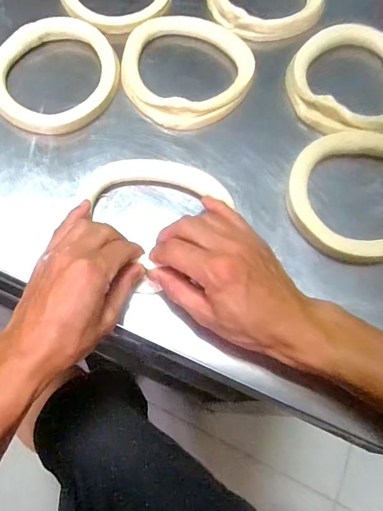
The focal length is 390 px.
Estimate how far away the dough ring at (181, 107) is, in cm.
44.5
